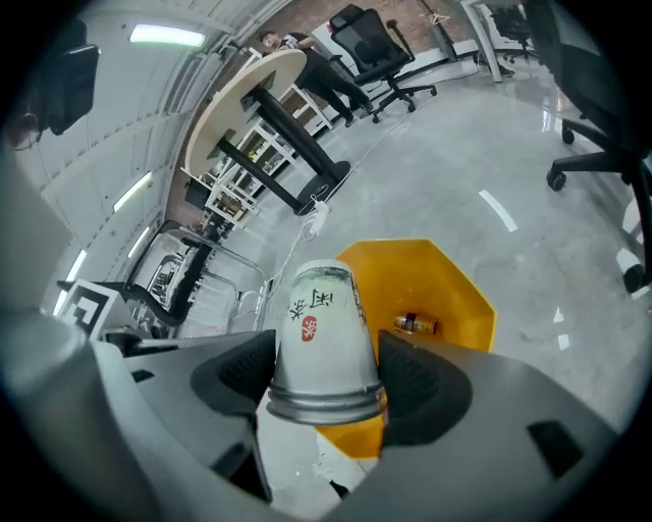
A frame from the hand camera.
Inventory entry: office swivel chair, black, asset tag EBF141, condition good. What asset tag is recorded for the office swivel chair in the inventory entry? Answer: The recorded asset tag is EBF141.
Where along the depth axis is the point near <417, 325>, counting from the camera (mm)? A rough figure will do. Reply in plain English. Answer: The z-distance from the camera to the point near <417, 325> is 308 mm.
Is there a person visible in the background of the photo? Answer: Yes, a person in dark clothing is visible in the background.
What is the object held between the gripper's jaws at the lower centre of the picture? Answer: It is a white paper cup with dark Chinese characters and a red mark on it.
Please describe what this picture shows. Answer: The picture shows a robotic gripper holding a white cup above a yellow-orange container on a glossy grey floor, with office chairs, a round table and a person in the background.
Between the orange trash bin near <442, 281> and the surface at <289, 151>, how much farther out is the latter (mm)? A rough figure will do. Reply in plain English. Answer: How much farther the surface at <289, 151> is than the orange trash bin near <442, 281> from the camera: 2539 mm.
